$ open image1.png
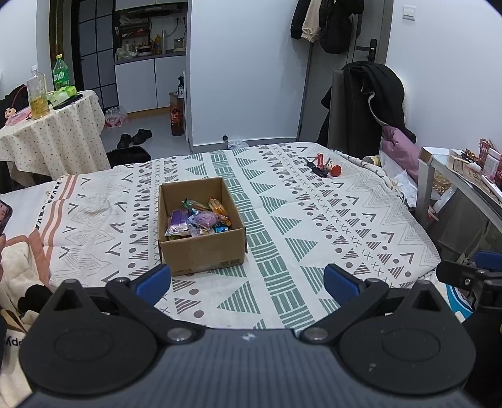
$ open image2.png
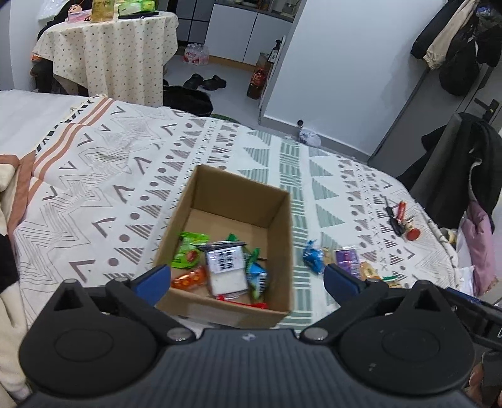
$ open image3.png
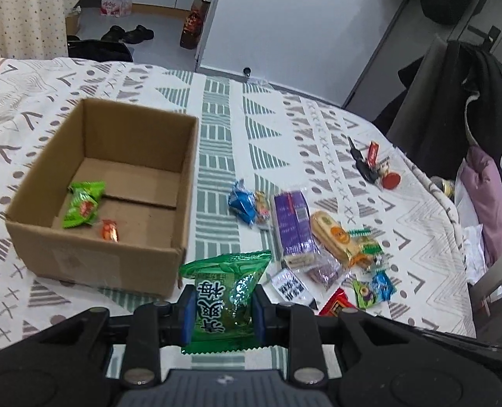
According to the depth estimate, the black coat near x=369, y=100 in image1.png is 87.8 cm from the camera.
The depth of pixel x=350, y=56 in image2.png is 115.6 cm.
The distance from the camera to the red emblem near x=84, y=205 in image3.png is 29.1 cm.
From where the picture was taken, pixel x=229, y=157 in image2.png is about 55.6 cm away.
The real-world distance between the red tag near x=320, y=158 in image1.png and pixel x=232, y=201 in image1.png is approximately 50.3 cm.
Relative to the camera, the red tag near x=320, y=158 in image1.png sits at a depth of 84.4 cm.
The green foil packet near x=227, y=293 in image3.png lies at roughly 13.6 cm from the camera.
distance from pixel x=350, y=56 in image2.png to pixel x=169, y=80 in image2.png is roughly 150.6 cm
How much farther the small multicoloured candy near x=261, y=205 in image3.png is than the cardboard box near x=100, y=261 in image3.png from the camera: 19.3 cm.
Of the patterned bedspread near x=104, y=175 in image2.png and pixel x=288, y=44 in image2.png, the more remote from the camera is pixel x=288, y=44 in image2.png.
